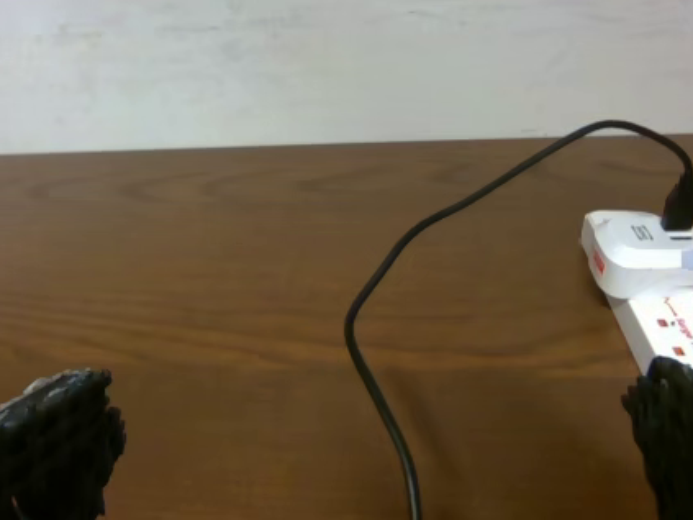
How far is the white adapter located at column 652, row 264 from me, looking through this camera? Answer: 30.6 centimeters
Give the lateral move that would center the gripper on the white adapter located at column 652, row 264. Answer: right: 16.9 centimeters
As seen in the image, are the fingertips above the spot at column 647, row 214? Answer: no
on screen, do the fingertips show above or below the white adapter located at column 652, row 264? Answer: below
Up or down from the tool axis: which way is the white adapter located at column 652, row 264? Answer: down
